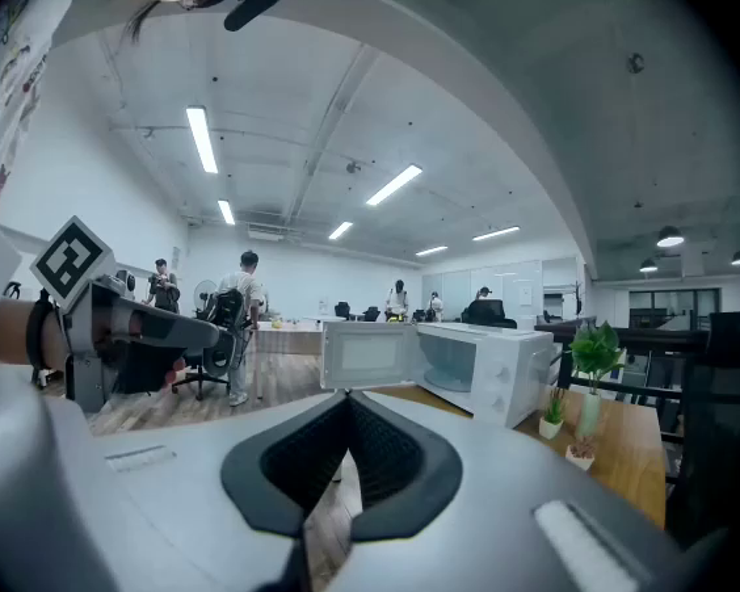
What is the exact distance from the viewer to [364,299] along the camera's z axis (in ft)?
17.774

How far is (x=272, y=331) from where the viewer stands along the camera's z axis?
184.1cm

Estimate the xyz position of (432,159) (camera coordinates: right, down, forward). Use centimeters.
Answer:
(95.0, -199.5, 255.0)

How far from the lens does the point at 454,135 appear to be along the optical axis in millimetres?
2048

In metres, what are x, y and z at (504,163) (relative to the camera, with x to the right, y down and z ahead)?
(1.998, -1.909, 2.315)

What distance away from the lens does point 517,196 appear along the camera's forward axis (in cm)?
298.5

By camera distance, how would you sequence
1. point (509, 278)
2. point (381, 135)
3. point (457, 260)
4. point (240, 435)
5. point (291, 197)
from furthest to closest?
point (457, 260) → point (509, 278) → point (291, 197) → point (381, 135) → point (240, 435)

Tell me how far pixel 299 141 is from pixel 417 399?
10.174 ft

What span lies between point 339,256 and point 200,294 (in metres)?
3.516

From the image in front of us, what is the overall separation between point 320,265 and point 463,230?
3.751 m

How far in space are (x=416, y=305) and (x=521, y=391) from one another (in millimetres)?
4990

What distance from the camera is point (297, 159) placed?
2.560 meters

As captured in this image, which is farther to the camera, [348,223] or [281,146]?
[348,223]

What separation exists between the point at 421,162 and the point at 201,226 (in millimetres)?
5311

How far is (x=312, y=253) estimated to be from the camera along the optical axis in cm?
500.0

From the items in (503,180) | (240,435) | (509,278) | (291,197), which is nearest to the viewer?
(240,435)

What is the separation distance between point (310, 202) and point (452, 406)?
4.233 metres

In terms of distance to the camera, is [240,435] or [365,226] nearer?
[240,435]

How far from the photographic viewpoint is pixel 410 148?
2.400m

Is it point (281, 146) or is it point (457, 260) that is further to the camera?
point (457, 260)

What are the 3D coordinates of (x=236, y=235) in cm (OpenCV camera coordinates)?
(-341.7, -158.3, 435.2)

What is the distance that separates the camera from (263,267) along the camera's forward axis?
453.0 centimetres

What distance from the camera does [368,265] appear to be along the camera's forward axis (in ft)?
18.069
